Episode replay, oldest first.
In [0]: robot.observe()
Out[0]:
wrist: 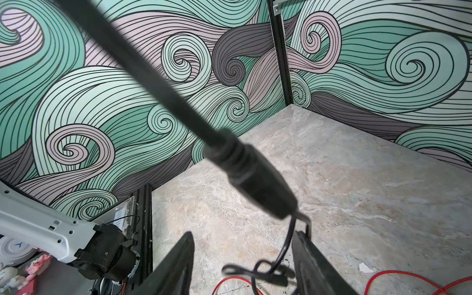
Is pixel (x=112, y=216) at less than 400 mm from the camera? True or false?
False
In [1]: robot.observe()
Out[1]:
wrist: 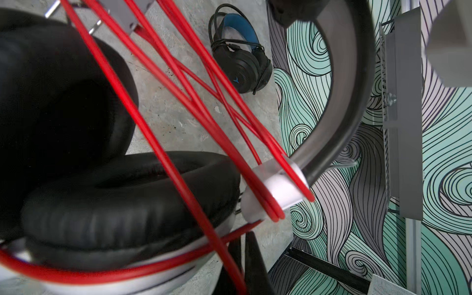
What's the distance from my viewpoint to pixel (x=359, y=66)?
84 mm
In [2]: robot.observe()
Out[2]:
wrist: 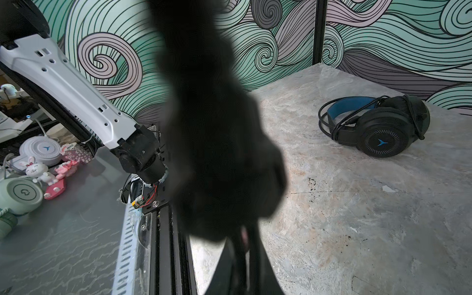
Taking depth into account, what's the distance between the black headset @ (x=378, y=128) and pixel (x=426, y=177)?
133 mm
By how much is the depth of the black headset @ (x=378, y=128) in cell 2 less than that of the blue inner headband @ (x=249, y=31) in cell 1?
169 mm
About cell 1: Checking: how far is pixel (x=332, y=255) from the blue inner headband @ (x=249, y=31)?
812 mm
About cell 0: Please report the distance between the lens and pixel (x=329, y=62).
554 mm
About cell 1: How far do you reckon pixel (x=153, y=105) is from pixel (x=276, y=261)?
661 mm
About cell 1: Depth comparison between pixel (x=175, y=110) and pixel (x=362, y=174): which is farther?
Pixel (x=362, y=174)
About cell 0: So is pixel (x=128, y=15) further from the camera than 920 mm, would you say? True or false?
False
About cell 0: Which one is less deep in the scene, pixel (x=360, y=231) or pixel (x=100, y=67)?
Pixel (x=360, y=231)
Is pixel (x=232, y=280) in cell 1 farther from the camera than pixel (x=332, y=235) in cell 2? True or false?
False
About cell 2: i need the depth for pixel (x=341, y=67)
714 mm
